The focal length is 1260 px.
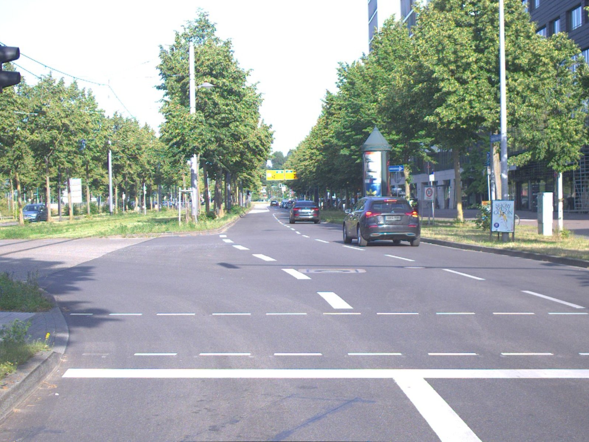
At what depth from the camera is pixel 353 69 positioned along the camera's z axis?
75.6 metres

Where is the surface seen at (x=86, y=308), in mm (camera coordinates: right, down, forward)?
(-2791, 1159, 16897)

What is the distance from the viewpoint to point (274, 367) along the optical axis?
11.1m

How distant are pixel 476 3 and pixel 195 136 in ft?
51.9

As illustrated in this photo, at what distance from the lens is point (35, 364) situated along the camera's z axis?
33.0 ft

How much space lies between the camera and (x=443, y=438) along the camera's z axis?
7.95 metres

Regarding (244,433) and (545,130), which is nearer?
(244,433)

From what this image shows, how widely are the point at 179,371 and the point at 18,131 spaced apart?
65244 mm

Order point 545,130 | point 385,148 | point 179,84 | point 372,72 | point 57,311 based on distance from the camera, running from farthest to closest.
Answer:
point 372,72 → point 385,148 → point 179,84 → point 545,130 → point 57,311

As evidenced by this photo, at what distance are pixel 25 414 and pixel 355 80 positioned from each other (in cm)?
6765

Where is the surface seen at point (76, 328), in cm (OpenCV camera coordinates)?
(-250, 122, 1440)

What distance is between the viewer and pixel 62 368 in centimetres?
1063

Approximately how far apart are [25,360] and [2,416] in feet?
6.76

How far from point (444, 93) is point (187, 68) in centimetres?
2186

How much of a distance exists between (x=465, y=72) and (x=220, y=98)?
22619 mm

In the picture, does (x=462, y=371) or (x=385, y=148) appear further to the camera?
(x=385, y=148)

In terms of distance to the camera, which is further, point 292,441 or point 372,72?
point 372,72

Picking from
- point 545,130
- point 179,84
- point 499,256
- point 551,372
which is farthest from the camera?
point 179,84

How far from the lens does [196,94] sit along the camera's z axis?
216ft

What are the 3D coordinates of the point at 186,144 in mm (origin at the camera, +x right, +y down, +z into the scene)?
(-4809, -3387, 56295)

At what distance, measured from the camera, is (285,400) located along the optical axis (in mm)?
9365

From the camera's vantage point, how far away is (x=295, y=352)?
40.1 feet

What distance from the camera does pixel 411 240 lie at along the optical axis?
35887mm
